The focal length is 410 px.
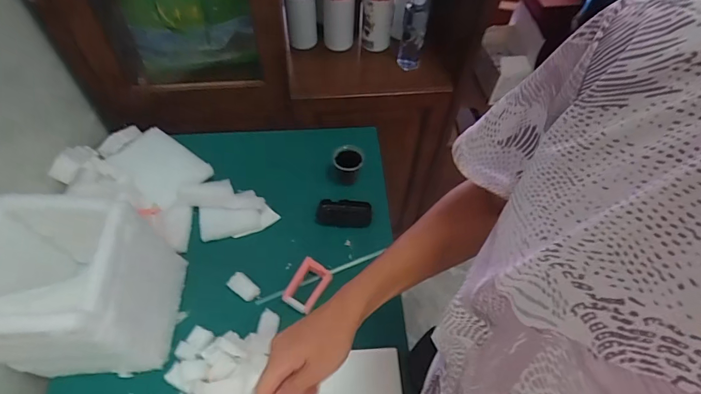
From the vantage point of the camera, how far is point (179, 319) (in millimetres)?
722

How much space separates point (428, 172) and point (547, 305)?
1037 millimetres

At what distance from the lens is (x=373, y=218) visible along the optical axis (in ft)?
2.777

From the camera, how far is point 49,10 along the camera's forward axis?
2.472ft

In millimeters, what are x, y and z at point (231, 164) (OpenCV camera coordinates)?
(-306, -83, 1057)

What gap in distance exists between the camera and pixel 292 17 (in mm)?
1096

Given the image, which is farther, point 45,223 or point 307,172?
point 307,172

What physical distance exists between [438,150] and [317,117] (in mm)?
383

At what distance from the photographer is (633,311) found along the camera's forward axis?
0.197 m

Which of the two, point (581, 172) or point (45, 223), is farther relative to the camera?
point (45, 223)

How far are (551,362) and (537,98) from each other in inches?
7.32

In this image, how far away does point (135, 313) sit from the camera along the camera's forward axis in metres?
0.592

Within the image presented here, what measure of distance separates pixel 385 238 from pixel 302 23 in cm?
67.1

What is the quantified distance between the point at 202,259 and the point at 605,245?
0.730m

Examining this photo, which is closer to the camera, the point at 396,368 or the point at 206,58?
the point at 396,368

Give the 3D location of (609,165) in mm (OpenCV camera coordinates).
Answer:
(142, -17, 225)

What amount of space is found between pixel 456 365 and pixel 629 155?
11.57 inches

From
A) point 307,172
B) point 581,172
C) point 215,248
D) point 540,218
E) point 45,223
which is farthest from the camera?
point 307,172

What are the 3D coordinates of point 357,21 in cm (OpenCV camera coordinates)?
(2.0, -47.7, 113.5)

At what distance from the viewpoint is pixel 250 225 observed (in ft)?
2.769

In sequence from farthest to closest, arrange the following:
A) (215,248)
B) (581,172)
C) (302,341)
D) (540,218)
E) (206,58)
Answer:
(206,58) > (215,248) > (302,341) > (540,218) > (581,172)

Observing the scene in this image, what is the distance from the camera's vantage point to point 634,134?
0.215 meters

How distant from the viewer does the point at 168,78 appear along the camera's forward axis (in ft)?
3.188
